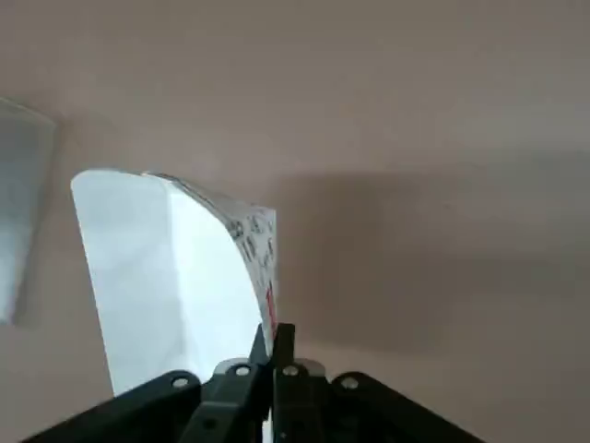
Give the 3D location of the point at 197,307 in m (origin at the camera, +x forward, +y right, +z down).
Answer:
(0.189, -0.052, 0.043)

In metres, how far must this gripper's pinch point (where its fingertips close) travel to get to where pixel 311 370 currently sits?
0.048

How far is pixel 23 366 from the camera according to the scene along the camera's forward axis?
0.398 meters

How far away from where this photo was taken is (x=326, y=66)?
292 mm

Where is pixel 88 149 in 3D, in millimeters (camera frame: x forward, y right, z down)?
(343, -201, -75)

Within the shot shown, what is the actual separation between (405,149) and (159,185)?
0.663ft

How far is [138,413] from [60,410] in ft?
1.352

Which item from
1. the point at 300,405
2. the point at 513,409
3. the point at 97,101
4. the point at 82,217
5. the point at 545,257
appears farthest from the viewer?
the point at 97,101

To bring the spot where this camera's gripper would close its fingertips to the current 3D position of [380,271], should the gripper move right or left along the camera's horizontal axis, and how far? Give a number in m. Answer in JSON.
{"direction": "right", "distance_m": 0.080}

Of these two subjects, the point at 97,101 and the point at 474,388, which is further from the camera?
the point at 97,101

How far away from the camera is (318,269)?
1.046ft

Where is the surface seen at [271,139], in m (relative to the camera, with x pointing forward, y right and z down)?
(0.309, -0.022, -0.075)

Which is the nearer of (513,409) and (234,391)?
(234,391)

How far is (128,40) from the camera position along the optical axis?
319mm

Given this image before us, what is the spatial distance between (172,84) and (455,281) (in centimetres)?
30.0

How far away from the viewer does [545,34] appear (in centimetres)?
26.1

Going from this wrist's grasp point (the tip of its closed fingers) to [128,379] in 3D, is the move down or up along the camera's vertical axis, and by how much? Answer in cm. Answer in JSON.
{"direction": "down", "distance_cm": 3.5}

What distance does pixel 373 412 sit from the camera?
0.298 feet

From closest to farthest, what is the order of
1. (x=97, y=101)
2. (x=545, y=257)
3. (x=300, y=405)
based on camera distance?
1. (x=300, y=405)
2. (x=545, y=257)
3. (x=97, y=101)

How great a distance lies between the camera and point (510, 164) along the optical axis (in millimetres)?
278

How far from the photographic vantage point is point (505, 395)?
0.305 m

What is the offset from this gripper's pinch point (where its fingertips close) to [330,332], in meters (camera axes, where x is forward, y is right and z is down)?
(0.169, 0.039, 0.046)

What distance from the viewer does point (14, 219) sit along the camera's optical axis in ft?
1.209

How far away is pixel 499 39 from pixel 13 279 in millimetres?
512

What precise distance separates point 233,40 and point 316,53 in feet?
0.238

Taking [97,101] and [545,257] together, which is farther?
[97,101]

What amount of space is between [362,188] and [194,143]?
15.5 cm
